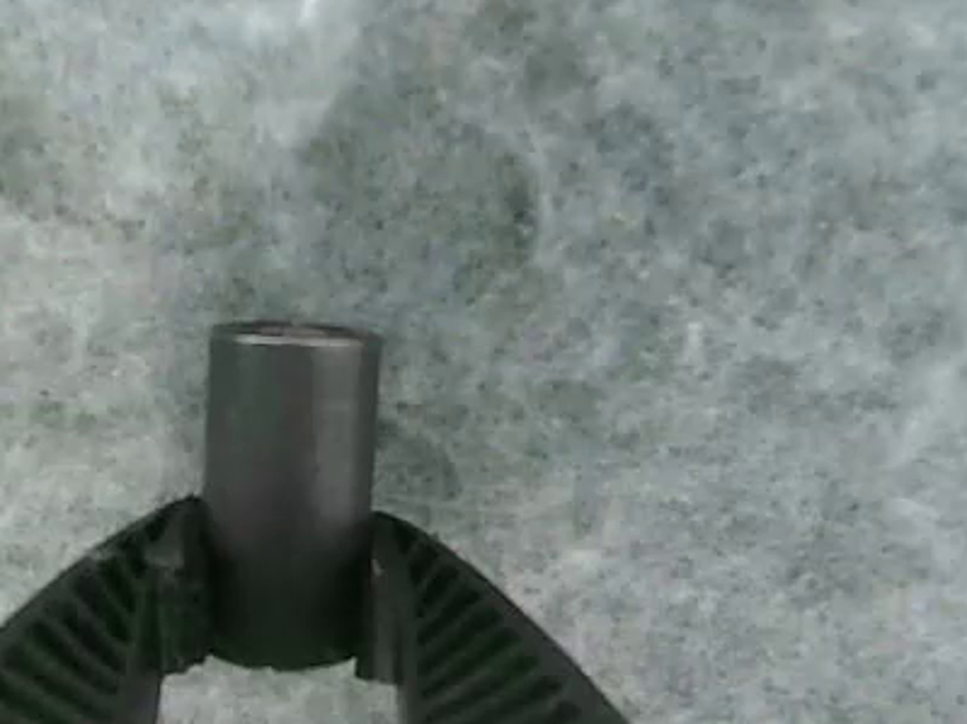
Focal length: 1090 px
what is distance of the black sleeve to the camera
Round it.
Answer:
0.11m
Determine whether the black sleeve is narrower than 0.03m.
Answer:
yes
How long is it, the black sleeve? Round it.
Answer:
0.04m
